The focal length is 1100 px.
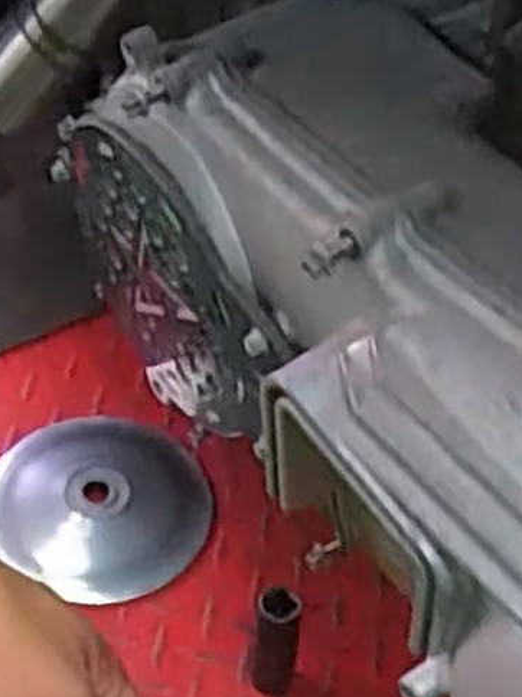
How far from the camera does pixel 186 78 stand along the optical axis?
42.1cm

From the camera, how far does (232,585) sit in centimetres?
62.0

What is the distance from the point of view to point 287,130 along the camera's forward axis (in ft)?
1.36

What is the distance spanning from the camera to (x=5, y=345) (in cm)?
74.5

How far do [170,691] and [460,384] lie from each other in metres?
0.32

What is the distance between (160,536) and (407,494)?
0.33 meters

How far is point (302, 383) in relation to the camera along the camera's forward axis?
0.36 meters

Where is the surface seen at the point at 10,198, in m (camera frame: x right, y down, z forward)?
(-0.187, -0.111, 0.831)

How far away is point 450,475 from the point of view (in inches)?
12.67

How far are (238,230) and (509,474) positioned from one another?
14.9cm

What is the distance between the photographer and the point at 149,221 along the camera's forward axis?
44.8 centimetres

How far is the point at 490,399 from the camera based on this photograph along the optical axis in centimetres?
32.4

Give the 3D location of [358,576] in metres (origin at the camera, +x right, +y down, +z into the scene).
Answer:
(0.054, 0.127, 0.613)

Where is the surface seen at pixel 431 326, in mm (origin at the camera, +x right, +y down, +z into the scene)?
(51, -6, 345)

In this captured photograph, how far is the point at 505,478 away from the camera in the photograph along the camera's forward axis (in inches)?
12.27
